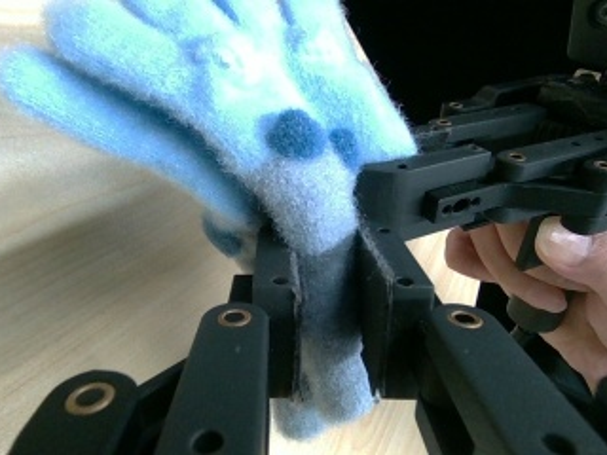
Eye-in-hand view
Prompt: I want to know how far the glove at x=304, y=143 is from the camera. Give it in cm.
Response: Approximately 8.3 centimetres.

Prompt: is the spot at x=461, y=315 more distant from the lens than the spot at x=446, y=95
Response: no

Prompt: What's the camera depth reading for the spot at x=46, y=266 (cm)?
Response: That's 12.7 centimetres.

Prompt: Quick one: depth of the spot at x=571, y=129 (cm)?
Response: Estimated at 15.2 centimetres.

